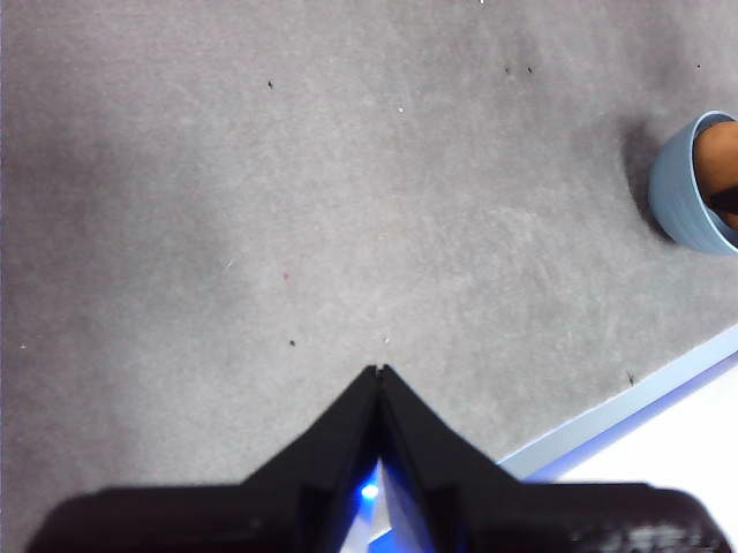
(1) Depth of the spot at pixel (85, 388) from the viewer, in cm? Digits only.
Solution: 23.2
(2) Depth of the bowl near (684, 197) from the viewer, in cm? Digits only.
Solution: 40.1
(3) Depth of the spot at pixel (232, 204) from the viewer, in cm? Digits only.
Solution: 27.8
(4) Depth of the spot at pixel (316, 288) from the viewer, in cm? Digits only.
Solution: 29.3
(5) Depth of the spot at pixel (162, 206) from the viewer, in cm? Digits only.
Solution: 26.1
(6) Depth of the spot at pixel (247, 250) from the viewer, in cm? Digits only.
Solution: 27.8
